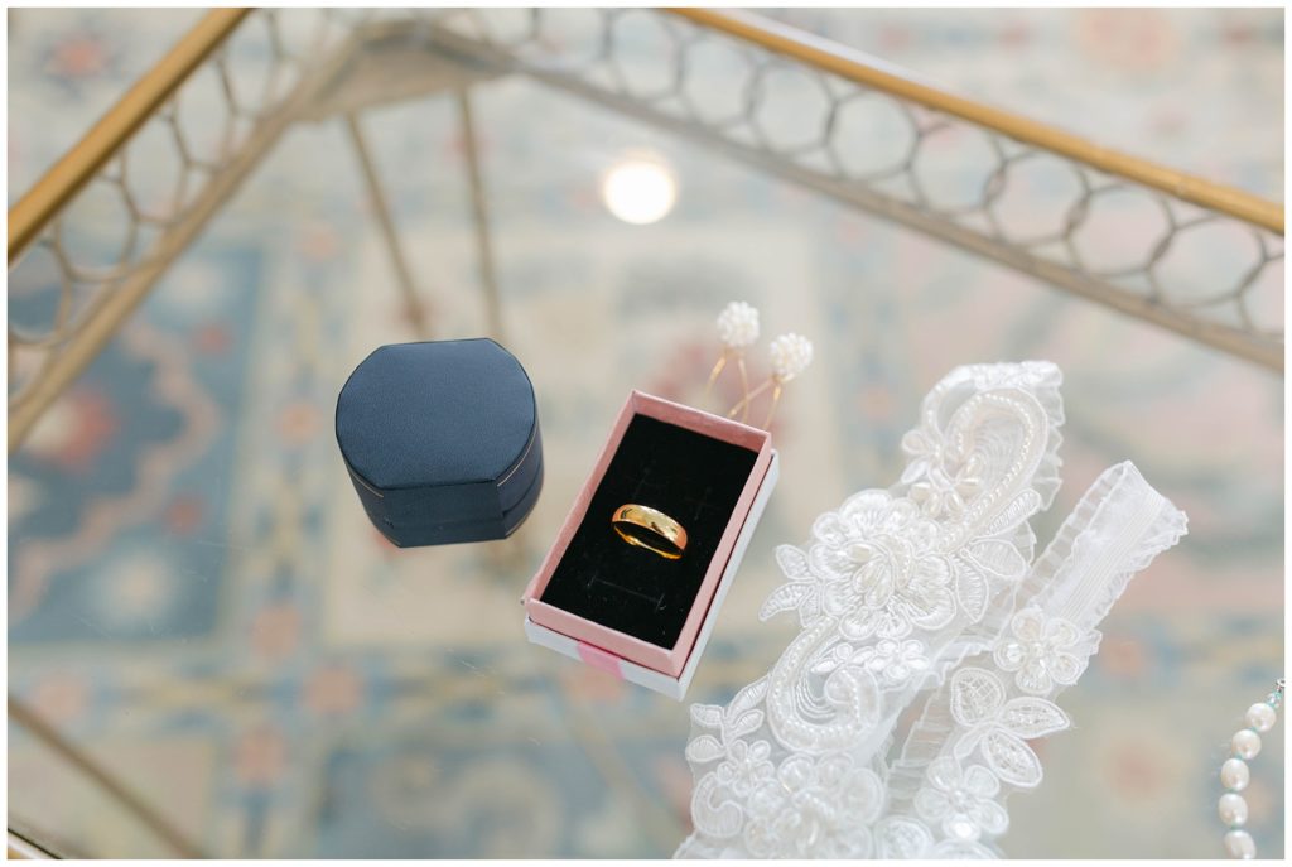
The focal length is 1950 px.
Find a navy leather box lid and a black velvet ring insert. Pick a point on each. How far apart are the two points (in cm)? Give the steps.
Navy leather box lid: pixel (442, 441), depth ≈ 51.3 cm
Black velvet ring insert: pixel (637, 571), depth ≈ 51.6 cm
Offset across the image ≈ 6.2 cm
Depth offset = 51.6 - 51.3 = 0.3 cm
Total distance = sqrt(offset across the image^2 + depth offset^2) = sqrt(6.2^2 + 0.3^2) = 6.2 cm
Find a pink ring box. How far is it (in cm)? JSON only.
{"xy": [713, 583], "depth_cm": 50.8}
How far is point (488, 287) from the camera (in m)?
0.605
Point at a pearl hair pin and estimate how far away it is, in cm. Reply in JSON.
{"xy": [779, 355], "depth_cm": 57.3}
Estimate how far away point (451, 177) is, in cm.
62.9
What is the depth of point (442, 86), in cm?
64.5
